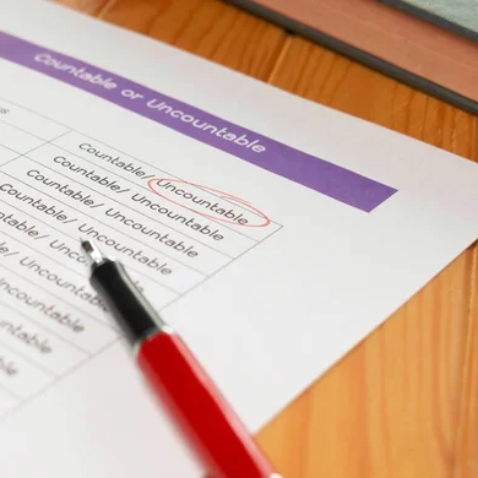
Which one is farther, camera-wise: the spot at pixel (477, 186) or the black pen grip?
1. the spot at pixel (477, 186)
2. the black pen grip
1
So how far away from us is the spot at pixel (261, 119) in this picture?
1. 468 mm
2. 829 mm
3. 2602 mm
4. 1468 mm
1
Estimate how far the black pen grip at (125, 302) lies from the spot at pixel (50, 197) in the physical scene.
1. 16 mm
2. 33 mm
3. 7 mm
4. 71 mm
4
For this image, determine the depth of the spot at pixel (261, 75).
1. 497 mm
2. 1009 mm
1
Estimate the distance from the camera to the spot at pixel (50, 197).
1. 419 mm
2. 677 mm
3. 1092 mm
1
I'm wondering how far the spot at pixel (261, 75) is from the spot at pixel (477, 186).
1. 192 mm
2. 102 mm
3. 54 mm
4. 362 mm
2
